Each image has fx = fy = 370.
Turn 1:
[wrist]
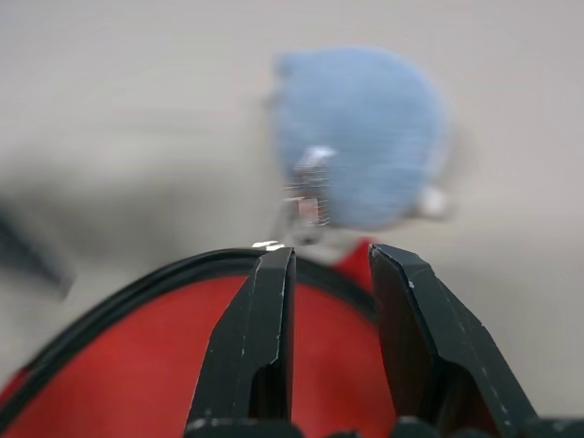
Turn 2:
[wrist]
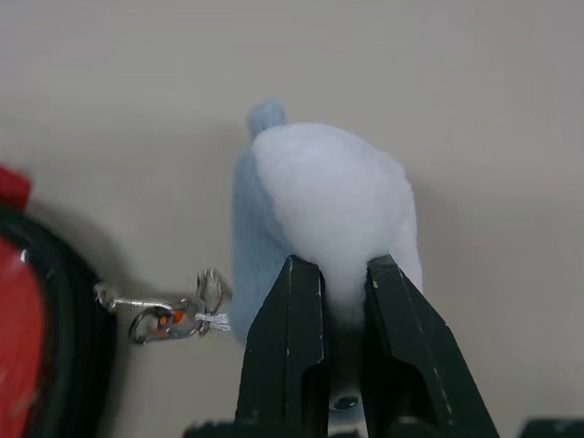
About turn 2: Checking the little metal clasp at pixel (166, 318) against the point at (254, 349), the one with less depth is the point at (254, 349).
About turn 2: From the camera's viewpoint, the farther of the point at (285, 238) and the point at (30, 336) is the point at (30, 336).
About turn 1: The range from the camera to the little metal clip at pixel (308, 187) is 6.8 inches.
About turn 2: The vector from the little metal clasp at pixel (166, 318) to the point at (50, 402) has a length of 1.7 inches.
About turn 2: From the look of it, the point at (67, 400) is 4.7 inches from the camera.
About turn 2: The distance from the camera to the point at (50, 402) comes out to 4.6 inches.
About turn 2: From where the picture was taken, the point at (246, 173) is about 3.7 inches away.
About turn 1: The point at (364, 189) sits 6.5 inches from the camera.
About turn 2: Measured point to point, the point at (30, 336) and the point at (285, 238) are 4.2 inches apart.
